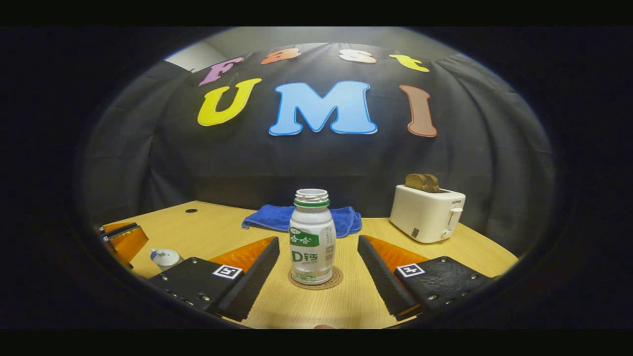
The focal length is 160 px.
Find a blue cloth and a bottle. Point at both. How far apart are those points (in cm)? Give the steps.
Blue cloth: at (271, 218), depth ~ 43.1 cm
Bottle: at (310, 230), depth ~ 18.2 cm
Difference across the image ~ 11.5 cm
Depth difference = 43.1 - 18.2 = 24.9 cm
Distance = sqrt(difference across the image**2 + depth difference**2) = sqrt(11.5**2 + 24.9**2) = 27.4 cm
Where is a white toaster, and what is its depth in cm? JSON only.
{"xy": [425, 211], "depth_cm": 30.4}
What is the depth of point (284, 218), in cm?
43.9
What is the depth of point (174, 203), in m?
0.598
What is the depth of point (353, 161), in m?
0.522
